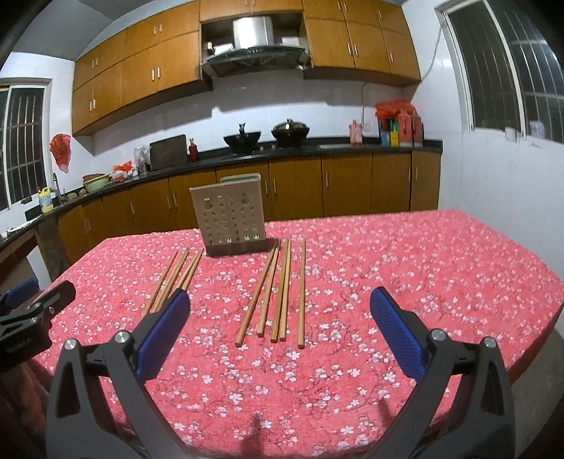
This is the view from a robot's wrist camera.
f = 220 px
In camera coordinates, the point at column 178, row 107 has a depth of 1735mm.
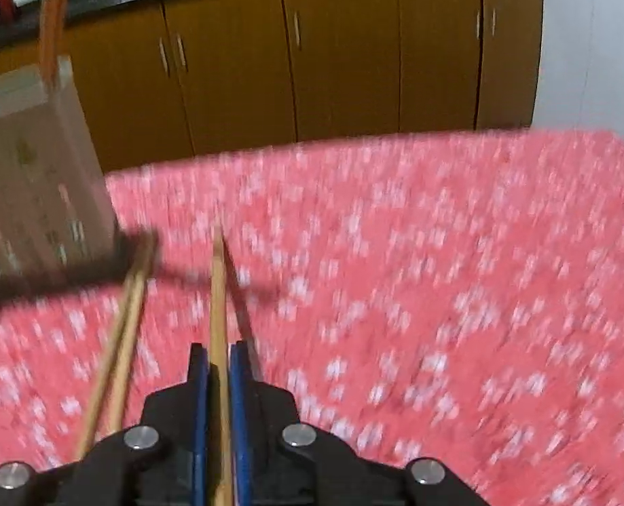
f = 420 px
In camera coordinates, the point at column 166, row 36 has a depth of 1131mm.
